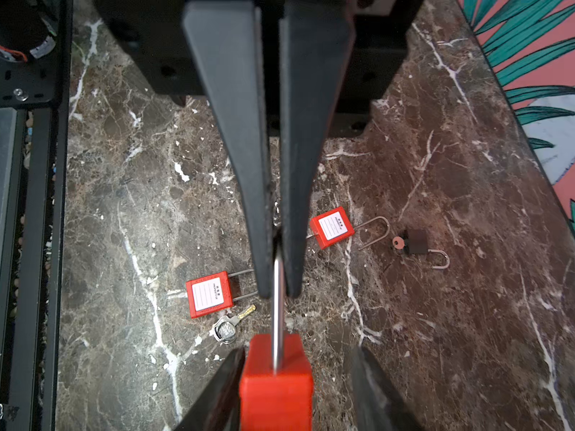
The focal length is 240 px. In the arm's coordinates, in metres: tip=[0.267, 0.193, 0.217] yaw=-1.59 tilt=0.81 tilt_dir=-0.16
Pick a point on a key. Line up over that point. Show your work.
Key: pixel (224, 327)
Where the gripper would land: (294, 360)
Offset right in the picture ≈ -0.050 m
Offset up in the picture ≈ 0.001 m
Picture right, in the arm's axes = (cos(yaw), sin(yaw)) = (cos(-1.59), sin(-1.59)) = (-0.019, -1.000)
Picture up, in the arm's axes = (-sin(yaw), cos(yaw)) = (1.000, -0.019)
Move = offset right · picture right + offset up · picture up = -0.050 · (-0.019, -1.000) + 0.001 · (1.000, -0.019) = (0.002, 0.050) m
Target = tip + move = (0.267, 0.193) + (0.002, 0.050) = (0.269, 0.243) m
Distance to move = √(0.002² + 0.050²) = 0.050 m
Already lined up (within 0.02 m)? 0.050 ≥ 0.02, so no
